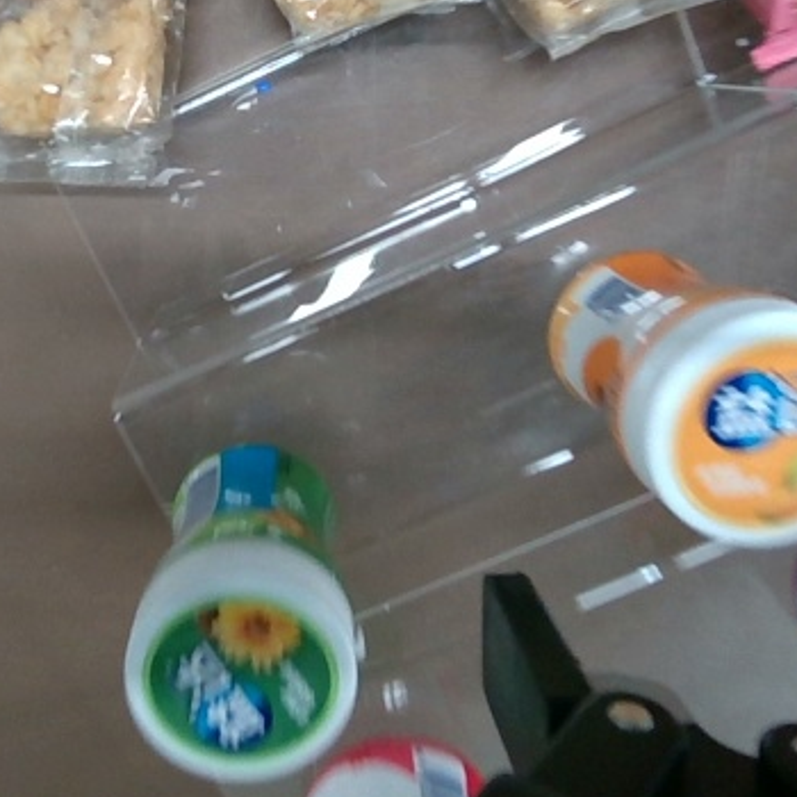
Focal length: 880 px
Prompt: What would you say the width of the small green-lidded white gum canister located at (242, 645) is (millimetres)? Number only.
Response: 50

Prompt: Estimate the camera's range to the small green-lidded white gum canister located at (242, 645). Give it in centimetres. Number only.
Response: 20.0

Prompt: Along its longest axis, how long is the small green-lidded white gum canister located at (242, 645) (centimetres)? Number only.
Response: 9.3

